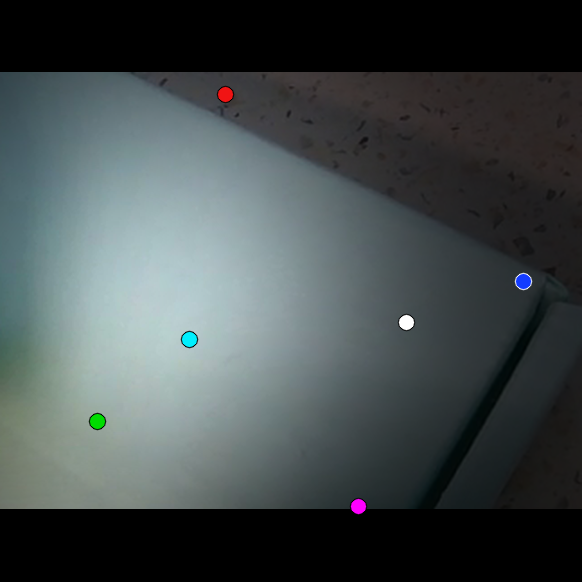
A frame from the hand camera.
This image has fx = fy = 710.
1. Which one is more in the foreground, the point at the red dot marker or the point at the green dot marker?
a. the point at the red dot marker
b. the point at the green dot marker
b.
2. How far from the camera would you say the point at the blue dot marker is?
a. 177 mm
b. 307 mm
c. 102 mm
c.
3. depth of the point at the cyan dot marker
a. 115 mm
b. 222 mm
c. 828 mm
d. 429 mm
a.
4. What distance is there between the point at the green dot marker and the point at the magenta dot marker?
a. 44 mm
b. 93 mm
a.
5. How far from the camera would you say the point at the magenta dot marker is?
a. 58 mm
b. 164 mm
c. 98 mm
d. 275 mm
c.
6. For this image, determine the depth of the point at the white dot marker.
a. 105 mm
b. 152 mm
a.
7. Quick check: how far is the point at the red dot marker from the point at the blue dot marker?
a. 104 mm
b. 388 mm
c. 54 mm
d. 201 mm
a.
